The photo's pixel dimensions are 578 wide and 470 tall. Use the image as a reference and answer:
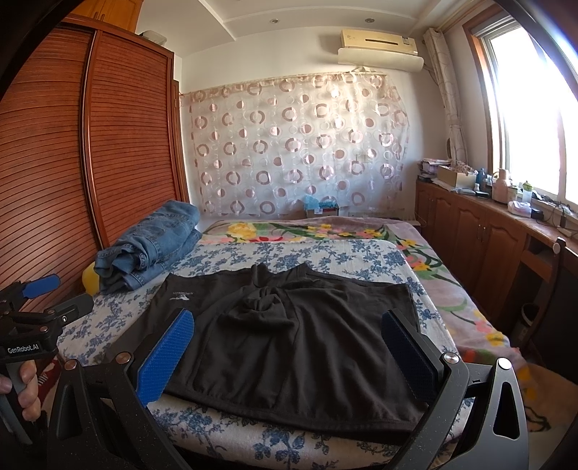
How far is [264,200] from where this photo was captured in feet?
7.569

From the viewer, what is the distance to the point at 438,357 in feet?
0.215

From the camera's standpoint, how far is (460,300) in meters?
0.492

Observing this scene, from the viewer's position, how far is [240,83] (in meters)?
1.854

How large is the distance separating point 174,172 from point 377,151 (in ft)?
5.908

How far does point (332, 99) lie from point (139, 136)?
173.9cm

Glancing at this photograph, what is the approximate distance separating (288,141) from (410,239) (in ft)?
4.958

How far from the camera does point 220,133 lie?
6.851ft

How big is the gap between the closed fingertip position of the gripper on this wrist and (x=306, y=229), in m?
1.307

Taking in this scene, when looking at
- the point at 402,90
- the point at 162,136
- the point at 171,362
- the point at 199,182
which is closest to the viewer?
the point at 171,362

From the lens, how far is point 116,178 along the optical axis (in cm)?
85.9

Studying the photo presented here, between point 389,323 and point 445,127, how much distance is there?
260.2 cm

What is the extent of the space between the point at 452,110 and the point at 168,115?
2343 millimetres

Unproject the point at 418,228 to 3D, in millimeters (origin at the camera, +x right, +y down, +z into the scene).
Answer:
(1273, -179, 1904)

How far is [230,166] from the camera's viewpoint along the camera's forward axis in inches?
87.38

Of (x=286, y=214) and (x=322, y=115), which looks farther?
(x=286, y=214)

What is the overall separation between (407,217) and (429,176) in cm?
50.7

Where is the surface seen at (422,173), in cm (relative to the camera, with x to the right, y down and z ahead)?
(137.4, -74.3, 189.0)

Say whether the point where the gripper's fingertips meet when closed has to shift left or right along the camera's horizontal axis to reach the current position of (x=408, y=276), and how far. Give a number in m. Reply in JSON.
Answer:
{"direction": "right", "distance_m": 0.160}

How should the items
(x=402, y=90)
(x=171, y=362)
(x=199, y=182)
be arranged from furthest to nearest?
(x=199, y=182)
(x=402, y=90)
(x=171, y=362)

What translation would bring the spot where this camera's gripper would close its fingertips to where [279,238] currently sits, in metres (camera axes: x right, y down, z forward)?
(-0.044, -0.085, 1.176)

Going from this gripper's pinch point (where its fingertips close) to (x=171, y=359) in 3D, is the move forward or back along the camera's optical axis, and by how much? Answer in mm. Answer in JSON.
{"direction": "back", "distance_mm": 45}

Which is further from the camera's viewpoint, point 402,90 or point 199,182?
point 199,182

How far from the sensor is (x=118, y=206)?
891 millimetres

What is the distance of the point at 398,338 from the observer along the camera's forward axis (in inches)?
3.47

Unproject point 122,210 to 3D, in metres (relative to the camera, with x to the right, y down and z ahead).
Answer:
(-0.844, -0.185, 0.922)

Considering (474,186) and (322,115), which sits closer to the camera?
(474,186)
